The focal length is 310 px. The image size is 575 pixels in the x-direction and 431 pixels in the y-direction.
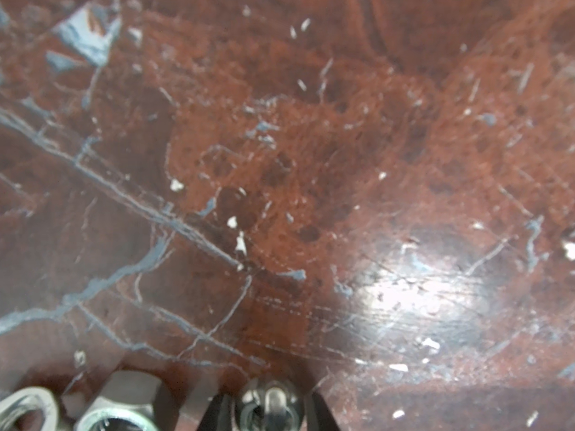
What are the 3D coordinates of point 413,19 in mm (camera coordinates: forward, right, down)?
(67, 25, -37)

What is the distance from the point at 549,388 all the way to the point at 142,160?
131 millimetres

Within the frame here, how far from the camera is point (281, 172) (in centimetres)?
7.4

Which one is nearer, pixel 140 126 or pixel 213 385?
pixel 140 126

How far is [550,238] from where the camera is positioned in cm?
8.1

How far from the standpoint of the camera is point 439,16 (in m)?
0.07

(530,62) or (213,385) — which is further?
(213,385)

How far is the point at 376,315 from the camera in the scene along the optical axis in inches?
3.37

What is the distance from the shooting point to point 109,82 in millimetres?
67

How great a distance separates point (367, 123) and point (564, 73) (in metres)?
0.04

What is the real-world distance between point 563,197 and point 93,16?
0.369ft

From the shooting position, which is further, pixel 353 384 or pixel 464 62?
pixel 353 384

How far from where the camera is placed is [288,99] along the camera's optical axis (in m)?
0.07

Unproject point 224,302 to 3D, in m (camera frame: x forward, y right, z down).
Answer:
(0.083, -0.017, 0.022)

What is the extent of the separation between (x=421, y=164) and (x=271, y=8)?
4.5 centimetres

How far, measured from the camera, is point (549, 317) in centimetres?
8.8

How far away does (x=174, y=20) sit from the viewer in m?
0.07

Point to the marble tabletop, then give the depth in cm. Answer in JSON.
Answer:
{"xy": [311, 153], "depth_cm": 7.3}
